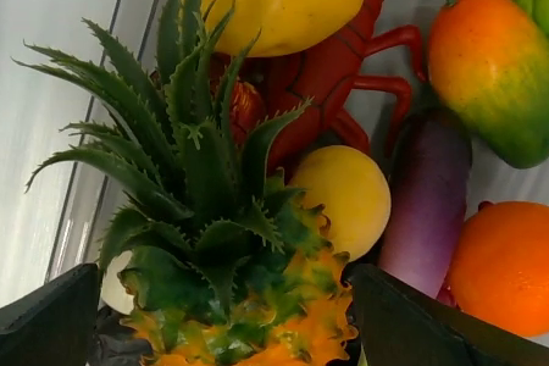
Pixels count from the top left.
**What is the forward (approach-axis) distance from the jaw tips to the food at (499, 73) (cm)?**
14.7 centimeters

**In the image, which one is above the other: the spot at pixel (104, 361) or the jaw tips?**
the jaw tips

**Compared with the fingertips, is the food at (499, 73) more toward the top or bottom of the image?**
top

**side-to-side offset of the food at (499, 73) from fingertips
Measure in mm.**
right by 153 millimeters

